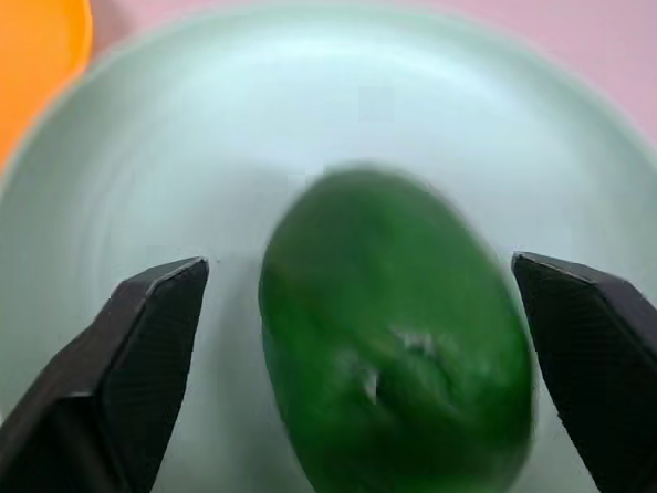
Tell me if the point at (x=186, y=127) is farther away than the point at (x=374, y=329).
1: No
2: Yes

2

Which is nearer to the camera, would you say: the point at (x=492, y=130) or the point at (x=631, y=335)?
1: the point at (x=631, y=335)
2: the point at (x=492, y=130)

1

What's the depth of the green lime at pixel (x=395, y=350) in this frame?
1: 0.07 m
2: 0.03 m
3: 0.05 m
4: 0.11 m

1

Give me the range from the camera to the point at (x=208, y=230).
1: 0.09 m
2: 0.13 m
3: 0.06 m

2

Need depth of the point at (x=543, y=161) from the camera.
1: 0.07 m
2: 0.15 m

2

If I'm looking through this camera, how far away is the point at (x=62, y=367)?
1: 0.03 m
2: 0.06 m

2

